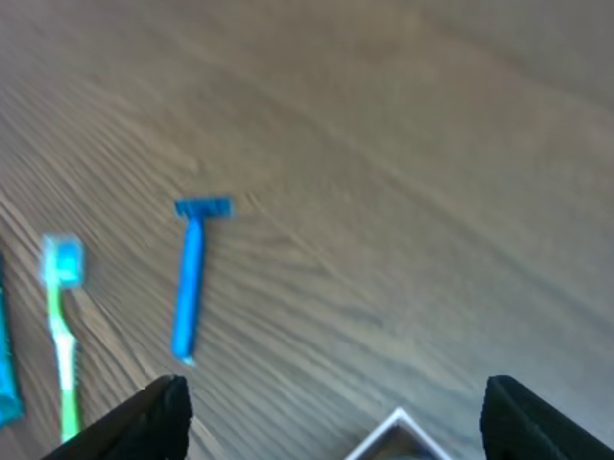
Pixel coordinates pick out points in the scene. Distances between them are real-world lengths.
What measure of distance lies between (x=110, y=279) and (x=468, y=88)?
313 millimetres

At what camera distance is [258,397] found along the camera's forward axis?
0.282 metres

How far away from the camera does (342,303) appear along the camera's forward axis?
0.305 m

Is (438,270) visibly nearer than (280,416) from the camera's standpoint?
No

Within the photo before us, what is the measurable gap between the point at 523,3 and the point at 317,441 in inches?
13.76

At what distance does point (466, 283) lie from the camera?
303mm

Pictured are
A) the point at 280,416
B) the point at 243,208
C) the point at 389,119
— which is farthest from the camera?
the point at 389,119

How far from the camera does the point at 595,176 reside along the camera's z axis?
0.332 metres

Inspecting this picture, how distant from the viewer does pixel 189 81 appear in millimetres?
424

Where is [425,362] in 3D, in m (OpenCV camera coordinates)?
(0.071, 0.079, 0.281)

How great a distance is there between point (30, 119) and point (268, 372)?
12.30 inches

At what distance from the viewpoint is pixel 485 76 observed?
0.392 m

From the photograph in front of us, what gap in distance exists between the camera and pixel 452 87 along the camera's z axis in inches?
15.32

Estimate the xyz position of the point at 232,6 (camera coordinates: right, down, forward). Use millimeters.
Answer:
(-73, -221, 472)

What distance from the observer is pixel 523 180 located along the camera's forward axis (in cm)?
33.7

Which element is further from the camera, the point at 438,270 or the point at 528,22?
the point at 528,22

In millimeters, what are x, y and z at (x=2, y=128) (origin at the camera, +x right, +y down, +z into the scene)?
(-262, -88, 419)

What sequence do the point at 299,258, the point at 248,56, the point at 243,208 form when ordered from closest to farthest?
the point at 299,258
the point at 243,208
the point at 248,56

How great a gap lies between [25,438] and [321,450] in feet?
0.573

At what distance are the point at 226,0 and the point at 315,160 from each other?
227 mm

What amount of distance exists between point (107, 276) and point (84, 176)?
9.6 cm

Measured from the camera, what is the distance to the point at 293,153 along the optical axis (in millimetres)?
371

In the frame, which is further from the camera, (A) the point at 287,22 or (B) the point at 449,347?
(A) the point at 287,22
